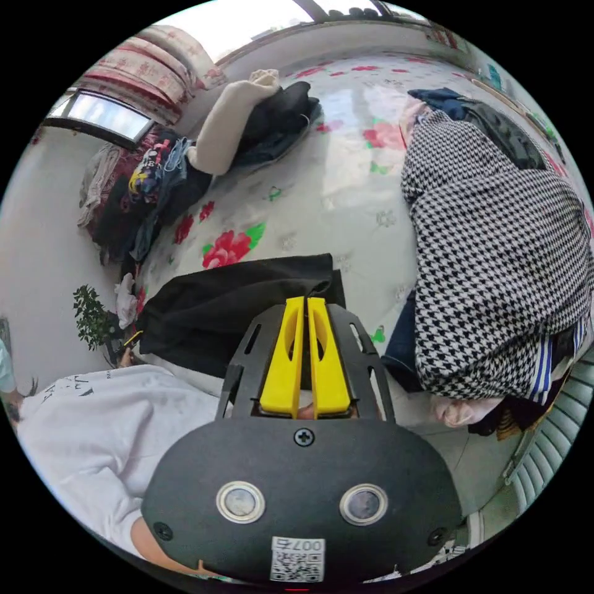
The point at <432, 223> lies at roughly 15.2 centimeters from the camera.
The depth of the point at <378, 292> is 22.8 centimeters.
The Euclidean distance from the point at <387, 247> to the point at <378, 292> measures 6.8 centimeters.
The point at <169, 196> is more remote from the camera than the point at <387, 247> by 22.8 centimeters.
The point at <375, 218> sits 23.9 centimeters from the camera.
